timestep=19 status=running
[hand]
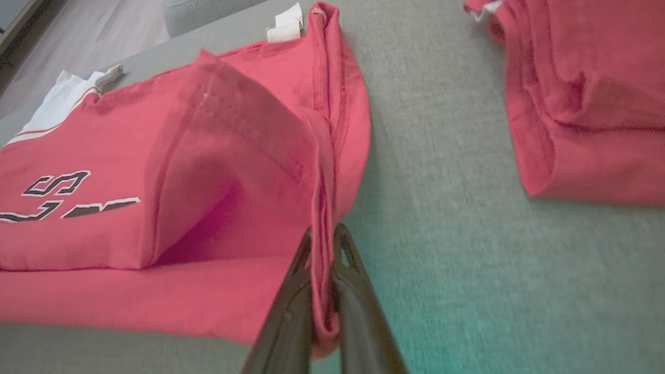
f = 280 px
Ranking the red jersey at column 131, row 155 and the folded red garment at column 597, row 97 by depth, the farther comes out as the red jersey.
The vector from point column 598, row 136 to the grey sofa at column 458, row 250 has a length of 7.2 cm.
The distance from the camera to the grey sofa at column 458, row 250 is 12.2 cm.
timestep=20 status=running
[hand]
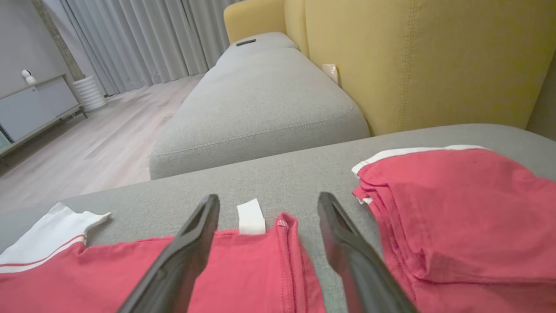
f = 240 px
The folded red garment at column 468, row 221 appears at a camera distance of 17.2 cm.
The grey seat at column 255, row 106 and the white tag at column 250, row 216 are 43.5 cm apart.
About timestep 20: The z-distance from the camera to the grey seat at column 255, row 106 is 64.5 cm.
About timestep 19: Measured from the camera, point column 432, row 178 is 14.0 cm away.
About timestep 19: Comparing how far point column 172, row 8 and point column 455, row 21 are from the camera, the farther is point column 172, row 8.
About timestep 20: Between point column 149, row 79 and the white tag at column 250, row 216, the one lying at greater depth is point column 149, row 79.
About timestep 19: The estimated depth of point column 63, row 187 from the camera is 20.7 cm.
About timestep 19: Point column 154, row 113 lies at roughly 23.0 cm from the camera.
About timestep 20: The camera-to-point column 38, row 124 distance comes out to 204.0 cm.
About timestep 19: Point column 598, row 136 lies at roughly 11.4 cm from the camera.
